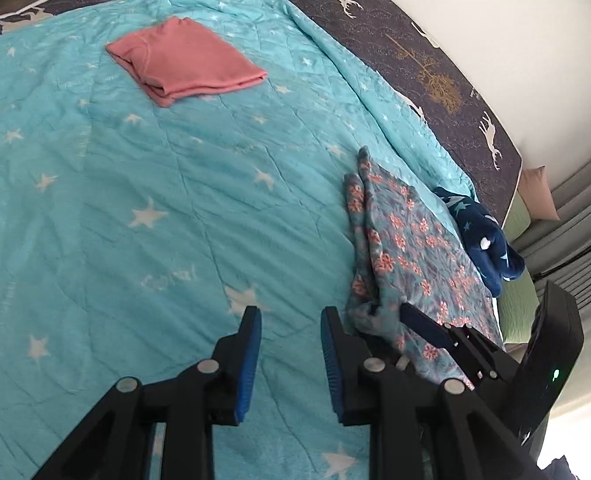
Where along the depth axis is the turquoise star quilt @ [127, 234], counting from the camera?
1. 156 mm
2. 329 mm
1

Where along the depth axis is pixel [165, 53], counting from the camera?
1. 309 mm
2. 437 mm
1

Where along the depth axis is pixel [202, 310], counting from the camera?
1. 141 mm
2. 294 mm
1

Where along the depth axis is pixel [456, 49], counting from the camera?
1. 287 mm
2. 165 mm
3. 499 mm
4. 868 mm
4

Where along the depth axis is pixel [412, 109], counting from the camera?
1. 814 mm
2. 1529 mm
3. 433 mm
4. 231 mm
1

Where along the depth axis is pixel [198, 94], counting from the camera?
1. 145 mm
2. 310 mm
2

